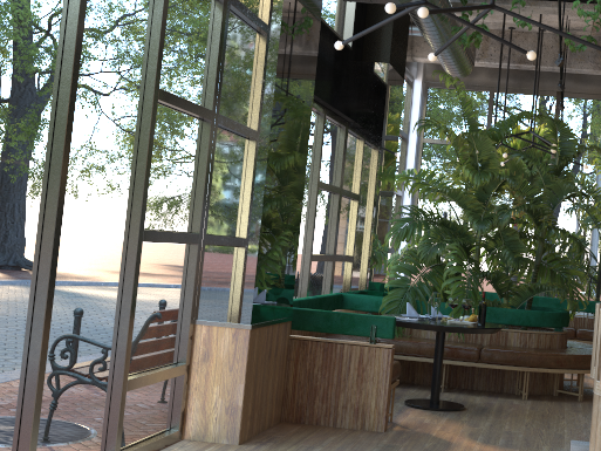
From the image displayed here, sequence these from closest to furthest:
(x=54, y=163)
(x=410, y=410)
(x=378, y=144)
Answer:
(x=54, y=163) < (x=410, y=410) < (x=378, y=144)

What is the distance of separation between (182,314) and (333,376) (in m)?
1.41

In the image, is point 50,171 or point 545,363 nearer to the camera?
point 50,171

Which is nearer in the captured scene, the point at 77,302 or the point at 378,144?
the point at 77,302

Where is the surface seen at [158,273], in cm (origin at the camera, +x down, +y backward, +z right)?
(29, -655, -84)

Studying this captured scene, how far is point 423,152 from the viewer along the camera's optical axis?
15007 millimetres

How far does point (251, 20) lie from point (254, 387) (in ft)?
8.06

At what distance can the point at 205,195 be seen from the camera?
7.03 meters

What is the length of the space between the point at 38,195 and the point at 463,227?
6929 mm

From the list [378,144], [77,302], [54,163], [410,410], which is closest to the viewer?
[54,163]

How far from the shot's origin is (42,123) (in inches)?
198

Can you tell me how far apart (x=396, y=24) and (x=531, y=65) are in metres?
3.45

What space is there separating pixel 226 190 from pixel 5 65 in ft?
8.24

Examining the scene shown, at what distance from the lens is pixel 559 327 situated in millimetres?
10486

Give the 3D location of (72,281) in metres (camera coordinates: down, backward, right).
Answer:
(0.28, -5.48, -1.12)

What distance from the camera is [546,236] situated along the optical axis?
11.0m

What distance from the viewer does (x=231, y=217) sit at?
7.02 metres

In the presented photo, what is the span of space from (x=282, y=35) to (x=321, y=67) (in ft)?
7.51

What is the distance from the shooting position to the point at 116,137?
5802 millimetres

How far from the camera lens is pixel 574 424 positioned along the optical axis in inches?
339

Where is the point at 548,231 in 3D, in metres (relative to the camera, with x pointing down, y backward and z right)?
(0.07, -10.99, 2.67)

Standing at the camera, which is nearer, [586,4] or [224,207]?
[224,207]

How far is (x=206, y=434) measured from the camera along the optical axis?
7.00 m
